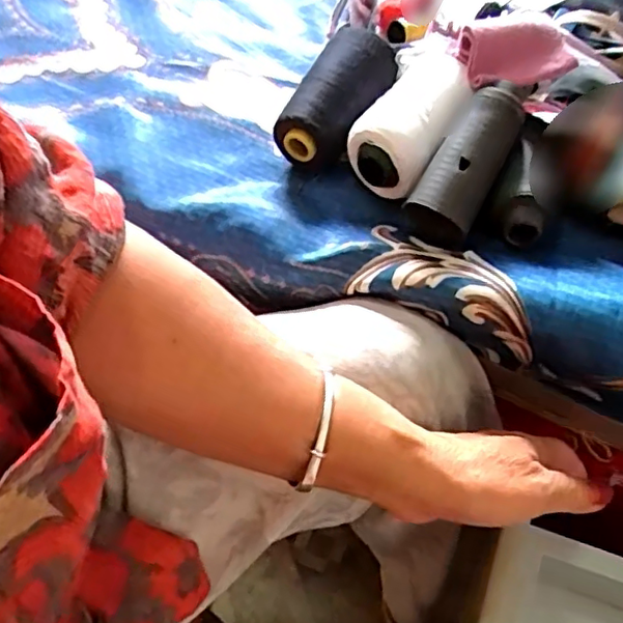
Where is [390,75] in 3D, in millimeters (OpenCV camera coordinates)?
(58, -173, 455)

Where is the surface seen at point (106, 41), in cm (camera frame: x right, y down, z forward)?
(-17.8, -23.5, 55.3)

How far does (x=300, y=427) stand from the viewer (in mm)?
303

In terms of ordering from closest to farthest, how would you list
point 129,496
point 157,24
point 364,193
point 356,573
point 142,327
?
point 142,327 < point 129,496 < point 364,193 < point 157,24 < point 356,573

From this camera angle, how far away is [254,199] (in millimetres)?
434

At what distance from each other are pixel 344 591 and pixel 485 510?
17.06 inches

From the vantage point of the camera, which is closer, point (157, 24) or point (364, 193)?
point (364, 193)

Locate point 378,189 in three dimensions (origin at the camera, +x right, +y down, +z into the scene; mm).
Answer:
(46, -83, 420)

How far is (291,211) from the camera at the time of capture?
42.8cm

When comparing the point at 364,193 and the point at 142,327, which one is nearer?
the point at 142,327

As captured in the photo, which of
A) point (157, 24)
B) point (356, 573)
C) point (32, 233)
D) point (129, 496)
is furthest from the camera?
point (356, 573)

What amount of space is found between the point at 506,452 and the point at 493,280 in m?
0.097

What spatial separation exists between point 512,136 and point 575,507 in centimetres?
22.5

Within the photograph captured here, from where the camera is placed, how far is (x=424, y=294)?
0.367 m

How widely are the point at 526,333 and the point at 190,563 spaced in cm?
22.8

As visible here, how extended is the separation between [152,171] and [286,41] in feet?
0.609

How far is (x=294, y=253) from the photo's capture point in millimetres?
401

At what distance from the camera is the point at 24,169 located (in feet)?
0.799

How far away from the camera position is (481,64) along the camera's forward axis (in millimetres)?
400

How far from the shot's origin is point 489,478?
1.012 ft

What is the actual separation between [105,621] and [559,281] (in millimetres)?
303

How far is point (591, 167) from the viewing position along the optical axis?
37.9cm

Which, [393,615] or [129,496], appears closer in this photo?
[129,496]
